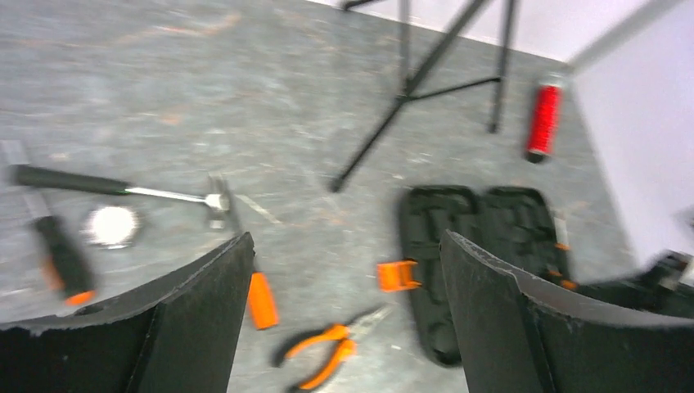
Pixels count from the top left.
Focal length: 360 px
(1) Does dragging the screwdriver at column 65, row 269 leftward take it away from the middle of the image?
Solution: Yes
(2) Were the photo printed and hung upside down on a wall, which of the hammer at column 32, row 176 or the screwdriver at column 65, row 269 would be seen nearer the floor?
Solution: The hammer
